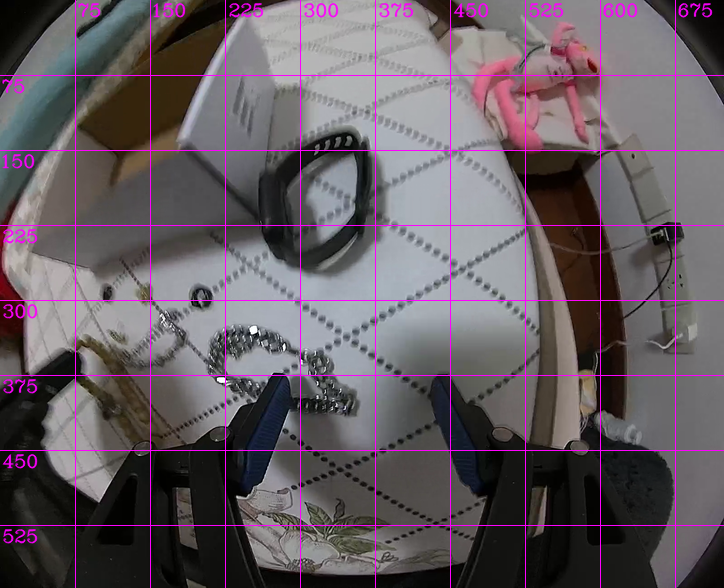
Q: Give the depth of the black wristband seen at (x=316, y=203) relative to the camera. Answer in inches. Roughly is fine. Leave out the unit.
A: 5
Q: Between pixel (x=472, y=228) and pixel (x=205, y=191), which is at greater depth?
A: pixel (x=472, y=228)
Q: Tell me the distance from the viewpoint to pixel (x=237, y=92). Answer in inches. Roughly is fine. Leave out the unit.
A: 4
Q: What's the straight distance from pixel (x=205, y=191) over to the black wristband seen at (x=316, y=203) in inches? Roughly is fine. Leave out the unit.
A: 2
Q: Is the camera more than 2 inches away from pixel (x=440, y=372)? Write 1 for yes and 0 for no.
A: 1
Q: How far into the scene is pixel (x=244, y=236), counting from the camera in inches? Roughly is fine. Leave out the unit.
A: 5
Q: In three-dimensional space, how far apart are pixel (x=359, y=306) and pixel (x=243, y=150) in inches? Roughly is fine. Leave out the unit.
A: 4
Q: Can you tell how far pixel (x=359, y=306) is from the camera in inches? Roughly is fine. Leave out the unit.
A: 5
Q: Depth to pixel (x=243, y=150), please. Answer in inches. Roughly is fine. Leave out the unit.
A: 4
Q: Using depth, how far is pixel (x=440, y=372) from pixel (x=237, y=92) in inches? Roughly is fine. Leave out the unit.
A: 7
